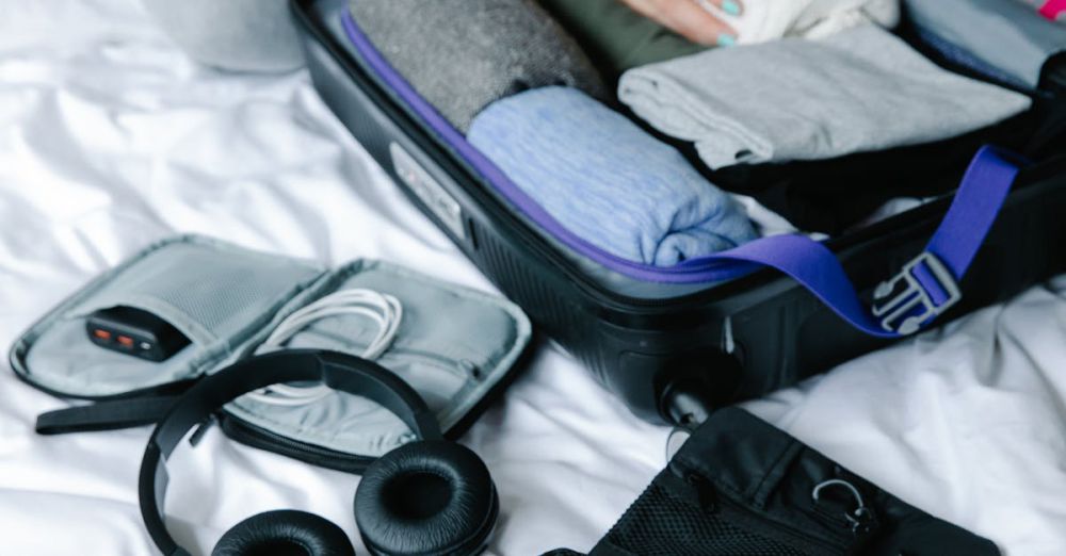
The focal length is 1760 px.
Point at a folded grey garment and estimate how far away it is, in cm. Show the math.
Pixel: (810, 99)
Opposite edges: (622, 99), (1028, 99)
Apparent span = 1028 - 622 = 406 px
True span ≈ 21.5 cm
Depth = focal length × true span / apparent span = 1760 × 21.5 / 406 = 93.2 cm
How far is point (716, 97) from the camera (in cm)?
93.7
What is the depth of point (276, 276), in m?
0.97
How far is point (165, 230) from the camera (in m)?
1.04
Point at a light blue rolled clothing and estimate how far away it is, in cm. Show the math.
Pixel: (608, 177)
Opposite edges: (482, 111), (736, 245)
Apparent span = √((736 - 482)² + (245 - 111)²) = 287 px
True span ≈ 14.6 cm
Depth = focal length × true span / apparent span = 1760 × 14.6 / 287 = 89.5 cm
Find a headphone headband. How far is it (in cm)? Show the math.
Pixel: (253, 381)
Opposite edges: (142, 460), (385, 369)
Apparent span = √((385 - 142)² + (460 - 369)²) = 259 px
True span ≈ 12.6 cm
Depth = focal length × true span / apparent span = 1760 × 12.6 / 259 = 85.6 cm
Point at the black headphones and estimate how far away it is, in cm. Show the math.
Pixel: (385, 496)
Opposite edges: (151, 436), (497, 500)
Apparent span = √((497 - 151)² + (500 - 436)²) = 352 px
True span ≈ 16.0 cm
Depth = focal length × true span / apparent span = 1760 × 16.0 / 352 = 80.0 cm
